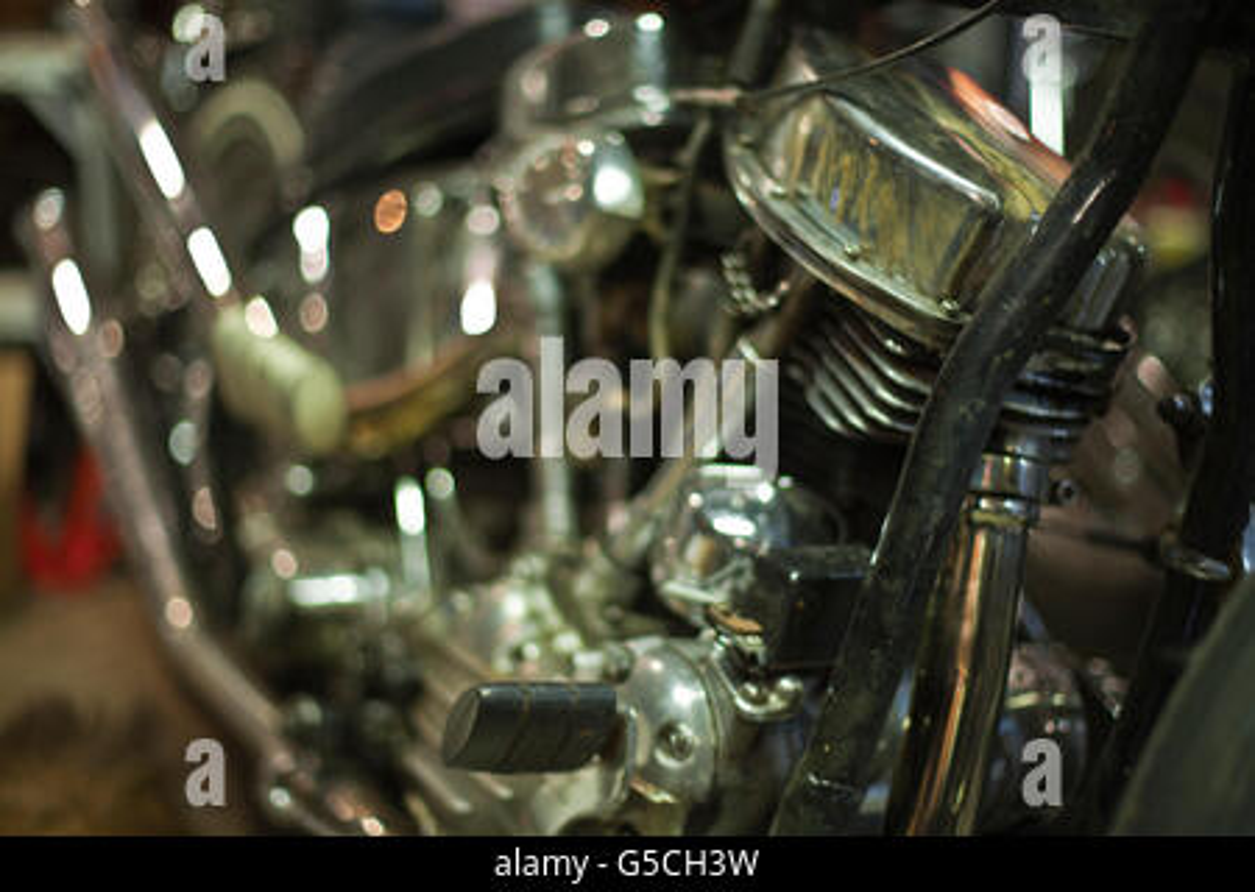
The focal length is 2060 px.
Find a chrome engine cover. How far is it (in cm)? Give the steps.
Pixel: (904, 193)
Edges: (743, 115), (1122, 294)
Span in pixels = √((1122 - 743)² + (294 - 115)²) = 419 px
Real span ≈ 18.0 cm
Depth = focal length × real span / span in pixels = 2060 × 18.0 / 419 = 88.5 cm
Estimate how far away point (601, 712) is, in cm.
90.8
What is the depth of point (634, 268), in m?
1.078
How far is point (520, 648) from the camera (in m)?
1.040
